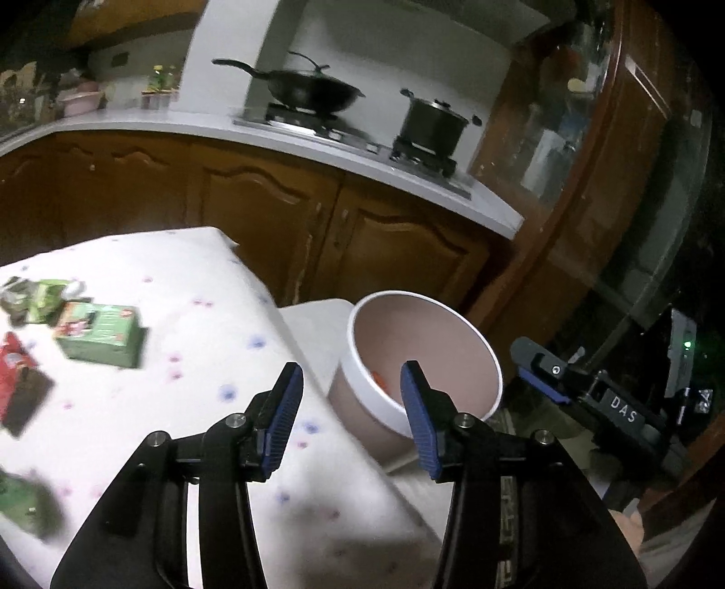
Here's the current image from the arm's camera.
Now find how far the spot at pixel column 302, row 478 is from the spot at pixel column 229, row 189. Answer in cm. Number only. 73.4
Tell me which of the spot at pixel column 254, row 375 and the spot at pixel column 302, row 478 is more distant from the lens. spot at pixel column 254, row 375
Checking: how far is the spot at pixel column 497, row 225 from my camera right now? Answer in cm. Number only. 63.5
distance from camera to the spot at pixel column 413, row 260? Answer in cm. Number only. 76.0
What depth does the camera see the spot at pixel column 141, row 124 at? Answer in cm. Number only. 55.7
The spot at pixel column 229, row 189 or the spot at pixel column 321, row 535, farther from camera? spot at pixel column 229, row 189
